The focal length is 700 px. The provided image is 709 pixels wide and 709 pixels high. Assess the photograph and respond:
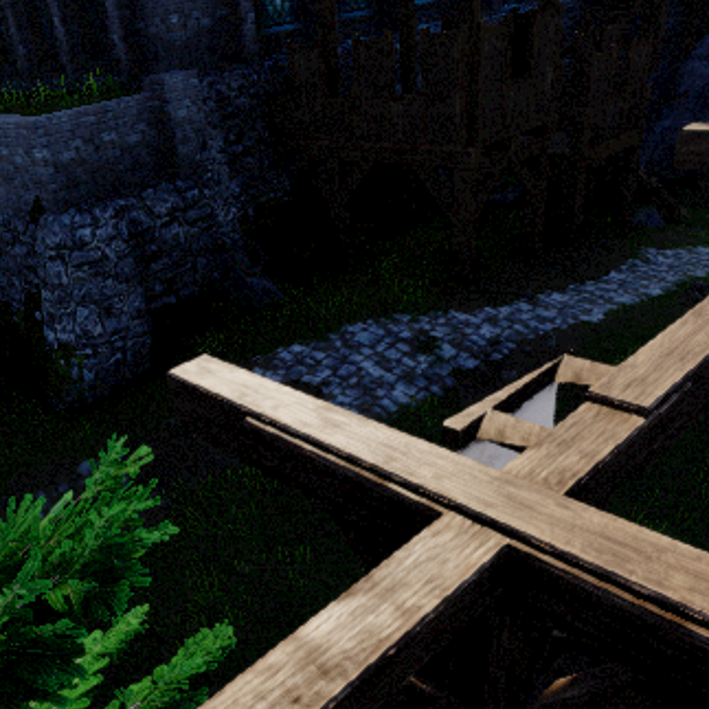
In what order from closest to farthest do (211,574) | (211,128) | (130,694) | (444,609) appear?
(444,609) < (130,694) < (211,574) < (211,128)

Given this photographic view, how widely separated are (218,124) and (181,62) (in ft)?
5.72

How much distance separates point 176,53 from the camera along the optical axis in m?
18.1

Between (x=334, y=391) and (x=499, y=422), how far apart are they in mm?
10534

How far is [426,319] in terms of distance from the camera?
15566 mm

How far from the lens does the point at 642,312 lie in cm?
1692

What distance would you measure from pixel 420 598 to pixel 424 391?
11.7m

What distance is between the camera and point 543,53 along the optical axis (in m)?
17.0

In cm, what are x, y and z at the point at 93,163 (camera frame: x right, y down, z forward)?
(-597, -423, 1603)

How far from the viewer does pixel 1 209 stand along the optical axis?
17.6m

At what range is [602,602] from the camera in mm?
2051

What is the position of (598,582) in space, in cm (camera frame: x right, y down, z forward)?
(69, 67, 206)

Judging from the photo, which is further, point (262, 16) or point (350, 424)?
point (262, 16)

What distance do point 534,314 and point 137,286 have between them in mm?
8879

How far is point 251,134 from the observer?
19226mm

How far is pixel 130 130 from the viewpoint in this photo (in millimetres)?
16581

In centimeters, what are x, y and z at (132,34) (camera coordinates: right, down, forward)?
(-583, -813, 1892)

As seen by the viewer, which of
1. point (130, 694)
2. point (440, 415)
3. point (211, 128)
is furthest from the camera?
point (211, 128)

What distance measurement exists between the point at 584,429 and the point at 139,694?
3207 mm

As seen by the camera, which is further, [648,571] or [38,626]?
[38,626]

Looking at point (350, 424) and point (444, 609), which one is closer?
point (444, 609)

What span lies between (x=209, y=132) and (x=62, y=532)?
54.9 feet

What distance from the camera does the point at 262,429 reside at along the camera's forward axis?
2.98m
